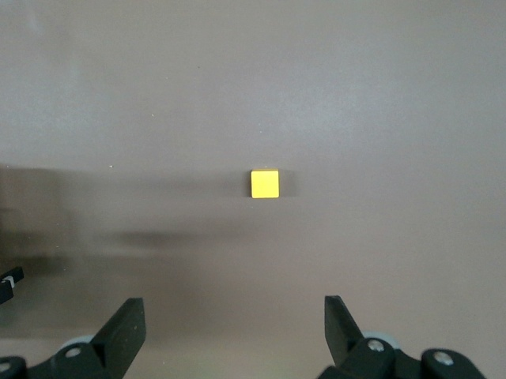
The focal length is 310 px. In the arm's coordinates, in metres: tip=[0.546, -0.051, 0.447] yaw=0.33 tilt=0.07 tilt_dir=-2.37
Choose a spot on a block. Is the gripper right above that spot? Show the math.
Block: at (265, 184)
Going straight down, the gripper lands at: (261, 190)
Offset right in the image ≈ 0.008 m
Offset up in the image ≈ 0.012 m
Image right, in the arm's axes = (cos(yaw), sin(yaw)) = (cos(0.33), sin(0.33)) = (0.946, 0.324)
Image up, in the arm's axes = (-sin(yaw), cos(yaw)) = (-0.324, 0.946)
Move = offset right · image right + offset up · image up = 0.008 · (0.946, 0.324) + 0.012 · (-0.324, 0.946) = (0.004, 0.014) m
Goal = tip + move = (0.546, -0.051) + (0.004, 0.014) = (0.550, -0.037) m
Distance to move = √(0.004² + 0.014²) = 0.015 m
Lined up (within 0.02 m)? 0.015 < 0.02, so yes
